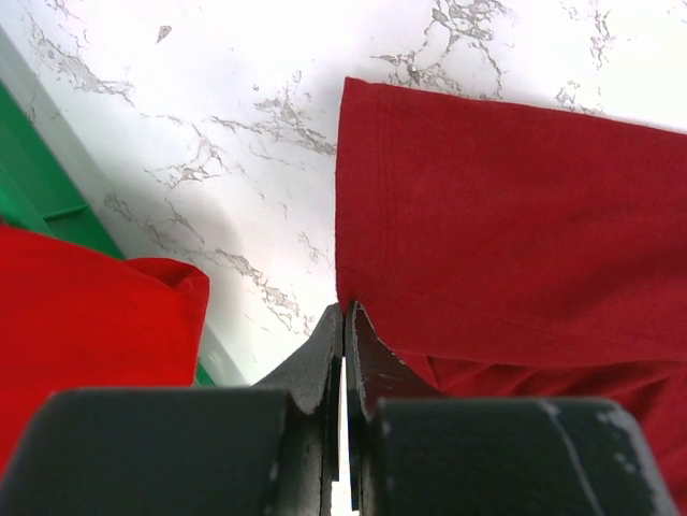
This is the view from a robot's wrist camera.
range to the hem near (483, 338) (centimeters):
23
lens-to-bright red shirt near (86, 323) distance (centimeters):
21
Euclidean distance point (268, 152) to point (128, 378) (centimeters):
15
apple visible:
no
